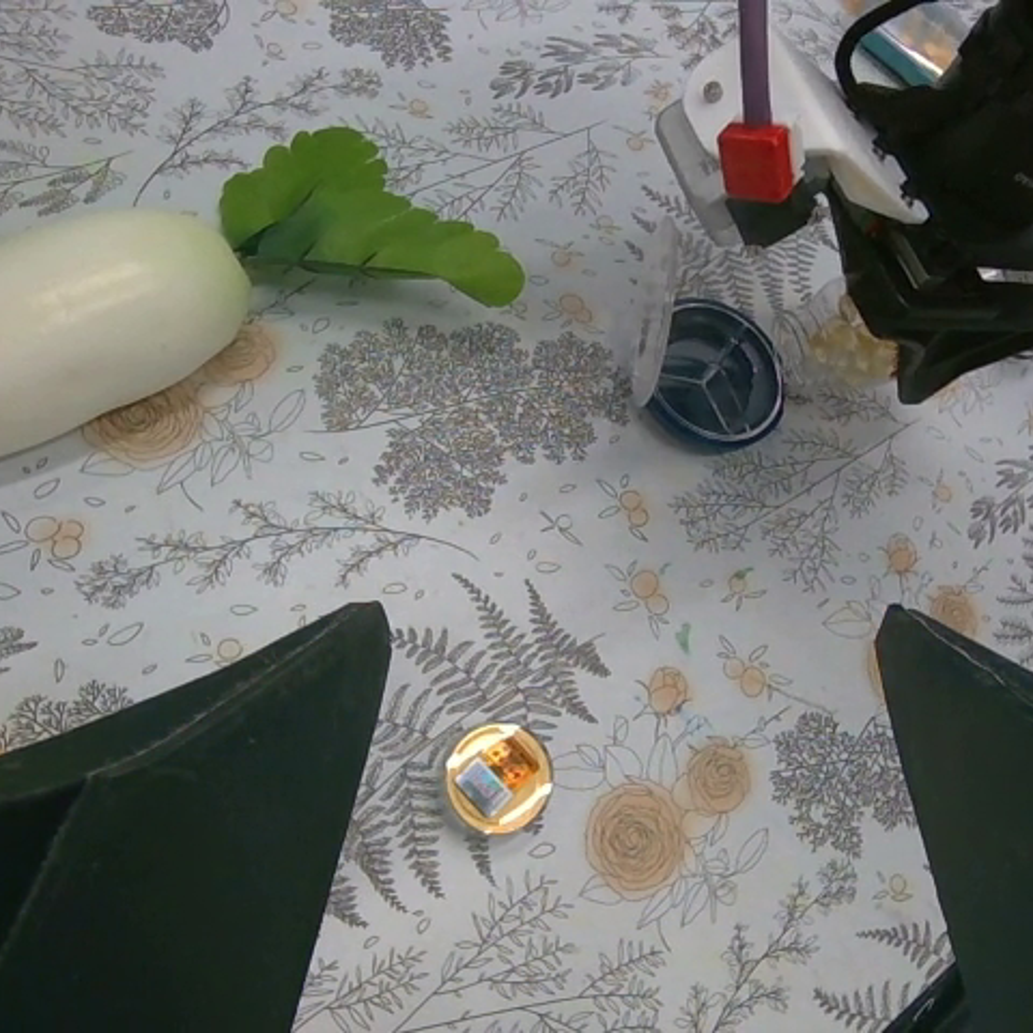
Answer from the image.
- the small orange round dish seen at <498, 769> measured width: 37 mm
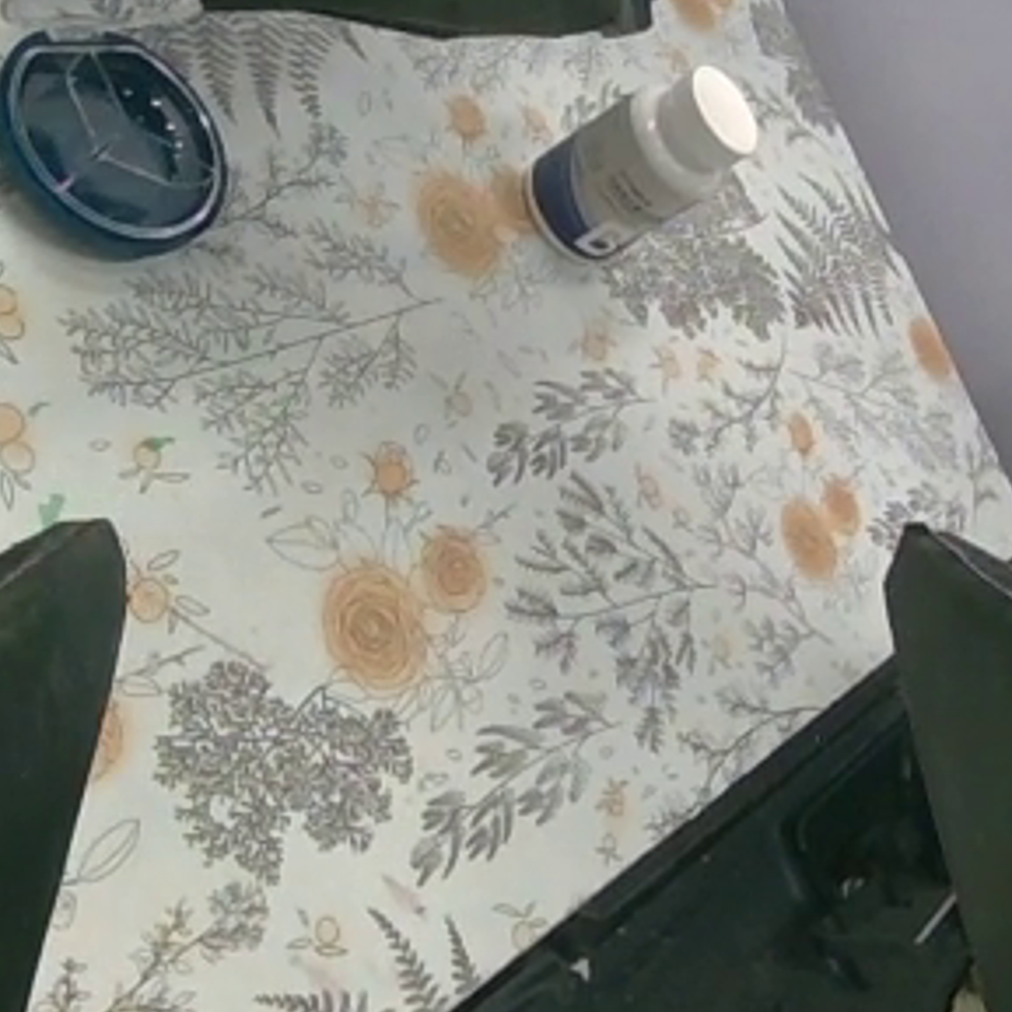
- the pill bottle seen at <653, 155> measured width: 47 mm
